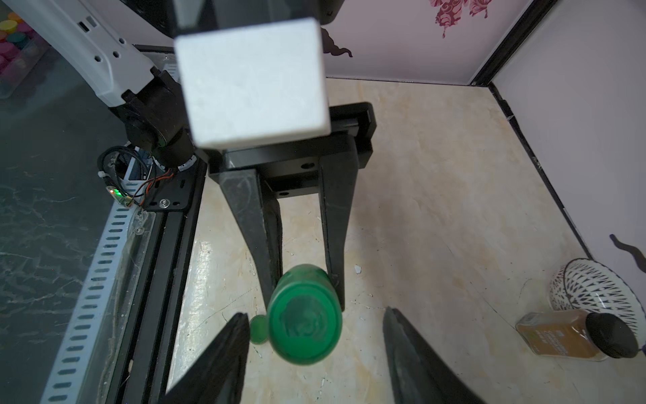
Do you need to move left to be aligned with the lid at pixel (x=256, y=330)? Answer yes or no.
yes
Do you need to move left to be aligned with the white openwork basket at pixel (x=582, y=276)? Answer yes or no.
no
Side offset from my fingertips to the green paint jar at pixel (x=303, y=313)?
left: 5 mm
would 110 mm of forward travel leave the gripper short of the white openwork basket at pixel (x=582, y=276)
Answer yes or no.
yes
how far in front of the tool tip is the lid at pixel (x=256, y=330), along the approach
135 mm
